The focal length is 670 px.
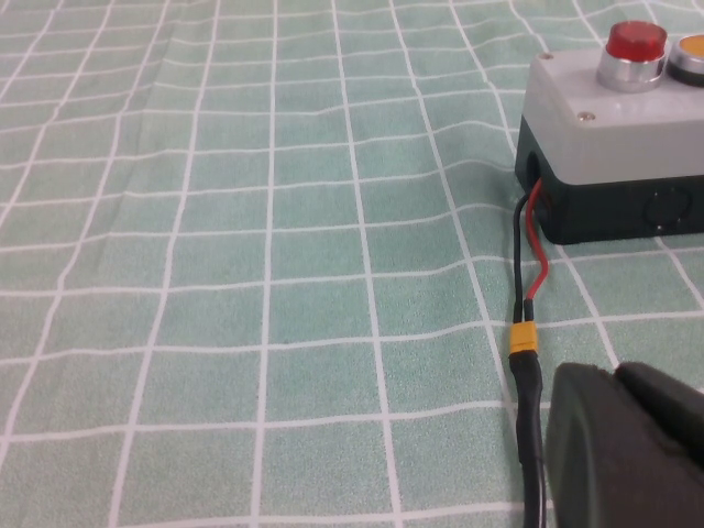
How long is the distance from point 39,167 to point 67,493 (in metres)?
0.254

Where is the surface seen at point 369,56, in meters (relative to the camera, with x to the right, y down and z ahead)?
(0.011, -0.161, 0.505)

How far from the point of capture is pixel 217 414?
27.3 centimetres

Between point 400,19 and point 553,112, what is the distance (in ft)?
0.924

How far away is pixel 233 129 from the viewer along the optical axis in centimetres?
44.6

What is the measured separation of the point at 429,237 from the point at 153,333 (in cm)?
14.2

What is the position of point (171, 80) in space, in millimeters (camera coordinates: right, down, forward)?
(-138, -143, 508)

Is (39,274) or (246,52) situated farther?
(246,52)

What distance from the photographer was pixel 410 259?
33.0 cm

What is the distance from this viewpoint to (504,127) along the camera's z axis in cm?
41.2

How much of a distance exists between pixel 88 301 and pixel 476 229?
197mm

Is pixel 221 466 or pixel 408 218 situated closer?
pixel 221 466

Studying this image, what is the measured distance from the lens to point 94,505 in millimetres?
249

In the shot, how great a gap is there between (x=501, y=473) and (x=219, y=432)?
109 millimetres

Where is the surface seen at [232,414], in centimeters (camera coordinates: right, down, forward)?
(-4.9, 5.8, 27.2)

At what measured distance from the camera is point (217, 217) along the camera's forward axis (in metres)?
0.375

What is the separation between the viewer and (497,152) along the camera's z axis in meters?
0.392

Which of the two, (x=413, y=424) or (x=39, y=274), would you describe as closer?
(x=413, y=424)

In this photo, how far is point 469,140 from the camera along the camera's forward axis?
405 mm

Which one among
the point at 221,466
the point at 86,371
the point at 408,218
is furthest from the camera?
the point at 408,218

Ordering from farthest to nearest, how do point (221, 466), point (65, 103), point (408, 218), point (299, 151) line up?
point (65, 103)
point (299, 151)
point (408, 218)
point (221, 466)

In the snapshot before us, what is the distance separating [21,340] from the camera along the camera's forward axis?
319mm

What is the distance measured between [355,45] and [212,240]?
23.8 cm
